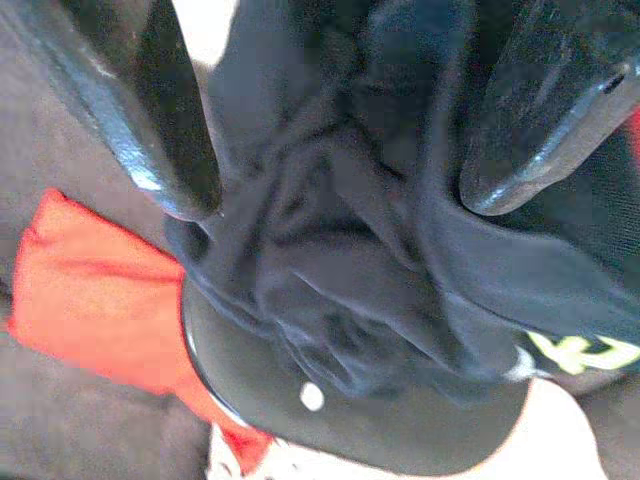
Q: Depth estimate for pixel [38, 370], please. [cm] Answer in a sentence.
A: It's 76.9 centimeters away.
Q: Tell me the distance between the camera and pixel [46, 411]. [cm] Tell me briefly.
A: Looks like 77.0 centimeters.
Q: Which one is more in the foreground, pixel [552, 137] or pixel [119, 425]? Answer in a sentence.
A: That's pixel [552, 137].
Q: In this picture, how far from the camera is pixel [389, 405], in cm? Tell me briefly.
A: 37.8 centimeters, roughly.
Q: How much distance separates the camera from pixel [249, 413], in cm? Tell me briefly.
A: 34.4 centimeters.
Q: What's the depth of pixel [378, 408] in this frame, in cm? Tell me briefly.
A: About 37.3 centimeters from the camera.
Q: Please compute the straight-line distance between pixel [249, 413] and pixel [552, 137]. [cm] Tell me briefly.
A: Estimated: 33.8 centimeters.
